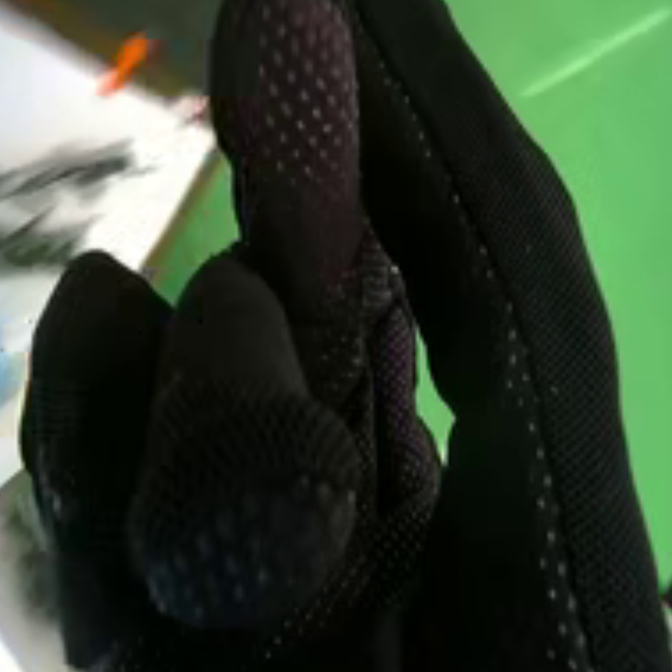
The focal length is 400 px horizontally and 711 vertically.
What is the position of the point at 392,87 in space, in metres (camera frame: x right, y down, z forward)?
(0.010, -0.024, 0.070)

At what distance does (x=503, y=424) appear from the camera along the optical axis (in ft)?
0.207

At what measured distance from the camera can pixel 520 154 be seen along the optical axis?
0.066 metres

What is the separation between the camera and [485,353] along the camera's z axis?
6.5 centimetres

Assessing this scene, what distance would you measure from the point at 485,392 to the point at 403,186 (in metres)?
0.024

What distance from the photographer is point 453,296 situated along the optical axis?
6.8cm

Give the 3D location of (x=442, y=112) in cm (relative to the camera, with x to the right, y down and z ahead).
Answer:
(1.8, -2.1, 6.7)

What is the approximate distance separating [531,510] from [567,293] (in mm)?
19

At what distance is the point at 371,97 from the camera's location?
71 millimetres

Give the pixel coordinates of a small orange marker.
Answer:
(129, 62)

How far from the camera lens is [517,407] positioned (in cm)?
6.2

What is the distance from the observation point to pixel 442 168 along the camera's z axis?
0.219 ft

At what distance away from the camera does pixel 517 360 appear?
0.203ft
